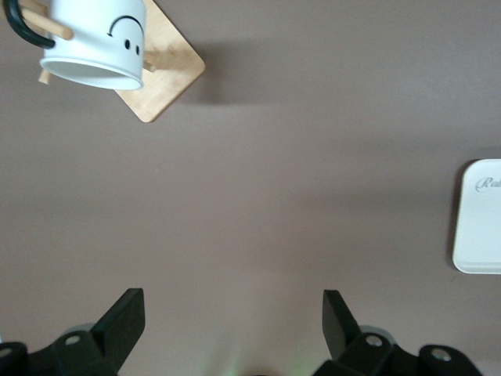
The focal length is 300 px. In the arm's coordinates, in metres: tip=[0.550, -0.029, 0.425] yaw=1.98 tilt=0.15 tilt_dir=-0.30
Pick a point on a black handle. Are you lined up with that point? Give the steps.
Black handle: at (25, 30)
Going straight down, the gripper lands at: (270, 178)
Offset right in the picture ≈ -0.193 m
Offset up in the picture ≈ 0.179 m
Picture right, in the arm's axes = (cos(yaw), sin(yaw)) = (cos(1.98), sin(1.98)) = (-0.398, 0.917)
Picture up, in the arm's axes = (-sin(yaw), cos(yaw)) = (-0.917, -0.398)
Move = offset right · picture right + offset up · picture up = -0.193 · (-0.398, 0.917) + 0.179 · (-0.917, -0.398) = (-0.087, -0.248) m
New position = tip + move = (0.550, -0.029) + (-0.087, -0.248) = (0.463, -0.277) m
Distance to move = √((-0.087)² + (-0.248)²) = 0.263 m
Lined up (within 0.02 m)? 0.263 ≥ 0.02, so no
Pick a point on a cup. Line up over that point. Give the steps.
Cup: at (102, 56)
Going straight down, the gripper lands at: (270, 178)
Offset right in the picture ≈ -0.140 m
Offset up in the picture ≈ 0.162 m
Picture right, in the arm's axes = (cos(yaw), sin(yaw)) = (cos(1.98), sin(1.98)) = (-0.398, 0.917)
Picture up, in the arm's axes = (-sin(yaw), cos(yaw)) = (-0.917, -0.398)
Move = offset right · picture right + offset up · picture up = -0.140 · (-0.398, 0.917) + 0.162 · (-0.917, -0.398) = (-0.093, -0.193) m
New position = tip + move = (0.550, -0.029) + (-0.093, -0.193) = (0.457, -0.222) m
Distance to move = √((-0.093)² + (-0.193)²) = 0.214 m
Lined up before the move (within 0.02 m)? 0.214 ≥ 0.02, so no
